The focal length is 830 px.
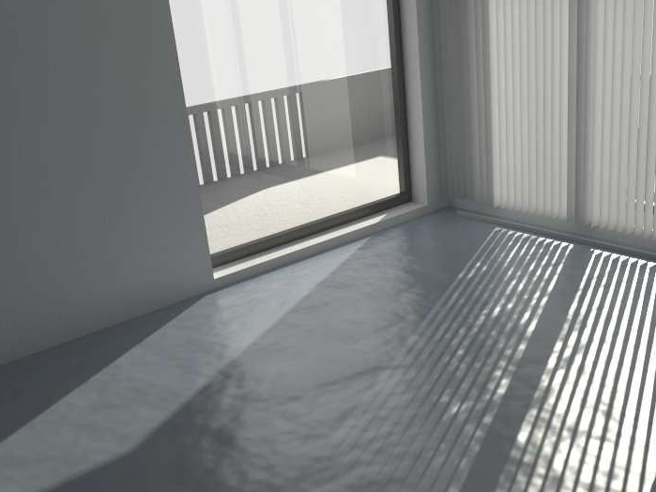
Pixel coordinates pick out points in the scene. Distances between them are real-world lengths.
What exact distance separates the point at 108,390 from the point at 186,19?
3.55 m

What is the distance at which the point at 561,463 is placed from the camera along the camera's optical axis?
491 centimetres

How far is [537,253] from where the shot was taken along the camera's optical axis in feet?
27.3

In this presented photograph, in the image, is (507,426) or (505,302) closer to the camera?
(507,426)

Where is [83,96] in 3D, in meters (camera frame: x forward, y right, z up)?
(7.13, -2.02, 1.24)

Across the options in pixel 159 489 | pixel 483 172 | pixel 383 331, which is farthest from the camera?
pixel 483 172

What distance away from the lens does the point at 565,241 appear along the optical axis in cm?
859

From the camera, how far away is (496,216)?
9631mm

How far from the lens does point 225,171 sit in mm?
8515

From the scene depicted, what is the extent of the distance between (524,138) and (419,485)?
16.5 feet

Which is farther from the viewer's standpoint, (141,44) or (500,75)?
(500,75)

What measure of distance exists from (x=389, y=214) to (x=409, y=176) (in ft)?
2.03

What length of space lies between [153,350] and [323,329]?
144cm

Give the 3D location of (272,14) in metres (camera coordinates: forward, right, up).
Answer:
(8.51, -0.55, 2.31)

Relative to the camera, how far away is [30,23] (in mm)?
6755

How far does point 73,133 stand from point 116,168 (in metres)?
0.48

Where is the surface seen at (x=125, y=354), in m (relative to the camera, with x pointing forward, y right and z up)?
(7.05, -1.69, -0.91)

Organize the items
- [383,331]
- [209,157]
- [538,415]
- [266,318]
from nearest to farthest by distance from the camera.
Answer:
[538,415]
[383,331]
[266,318]
[209,157]

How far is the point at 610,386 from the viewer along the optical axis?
5706mm

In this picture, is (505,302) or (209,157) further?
(209,157)

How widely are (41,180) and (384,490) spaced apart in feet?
13.1

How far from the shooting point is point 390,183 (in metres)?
9.99

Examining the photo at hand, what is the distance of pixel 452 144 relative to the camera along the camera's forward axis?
966 centimetres
